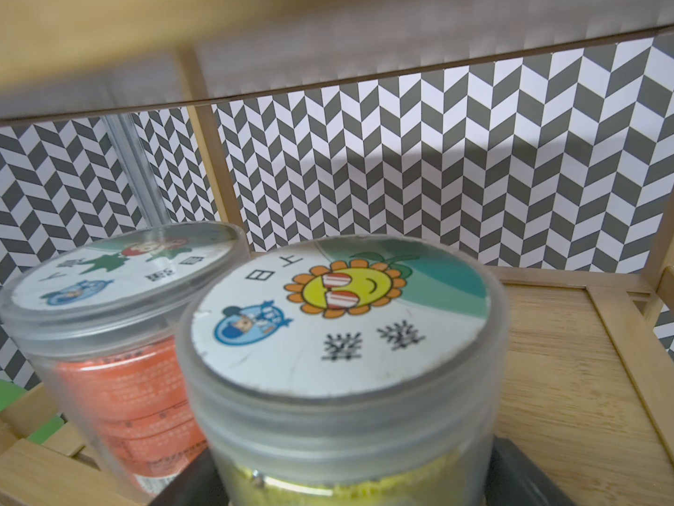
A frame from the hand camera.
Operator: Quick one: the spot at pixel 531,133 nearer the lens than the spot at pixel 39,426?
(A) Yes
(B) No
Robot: (B) No
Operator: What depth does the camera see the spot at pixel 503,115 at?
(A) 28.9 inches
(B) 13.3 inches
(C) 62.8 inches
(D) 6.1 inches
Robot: (B) 13.3 inches
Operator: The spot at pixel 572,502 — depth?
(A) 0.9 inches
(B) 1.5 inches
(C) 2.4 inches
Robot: (C) 2.4 inches
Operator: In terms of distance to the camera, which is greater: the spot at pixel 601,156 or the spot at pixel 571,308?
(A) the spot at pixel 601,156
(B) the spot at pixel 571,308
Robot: (A) the spot at pixel 601,156
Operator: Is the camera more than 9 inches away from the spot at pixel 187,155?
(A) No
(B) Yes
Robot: (B) Yes
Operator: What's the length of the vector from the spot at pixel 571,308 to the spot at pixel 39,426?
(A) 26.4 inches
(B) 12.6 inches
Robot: (B) 12.6 inches
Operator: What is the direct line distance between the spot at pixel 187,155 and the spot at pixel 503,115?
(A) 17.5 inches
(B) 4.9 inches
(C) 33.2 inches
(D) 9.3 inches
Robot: (A) 17.5 inches
